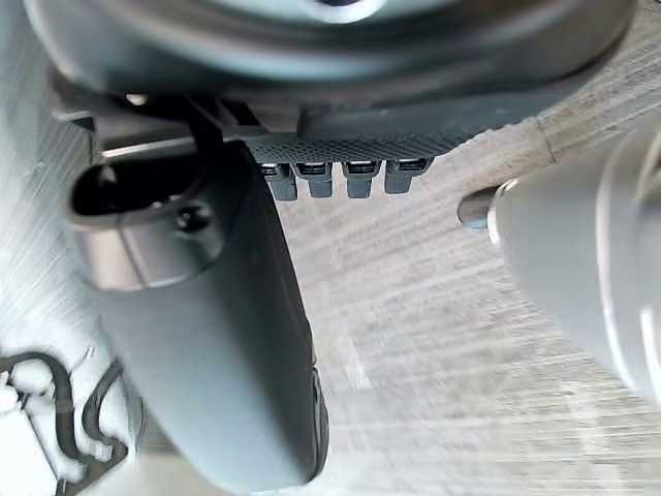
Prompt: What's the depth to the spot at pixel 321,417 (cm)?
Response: approx. 9.9 centimeters

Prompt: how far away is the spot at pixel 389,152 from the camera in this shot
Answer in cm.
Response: approx. 9.4 centimeters

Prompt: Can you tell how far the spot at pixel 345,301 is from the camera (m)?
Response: approx. 0.744 meters

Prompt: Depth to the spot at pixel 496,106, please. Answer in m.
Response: approx. 0.062 meters

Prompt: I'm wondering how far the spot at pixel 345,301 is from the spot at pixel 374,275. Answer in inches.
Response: approx. 4.2 inches

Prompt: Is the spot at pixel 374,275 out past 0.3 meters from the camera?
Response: yes

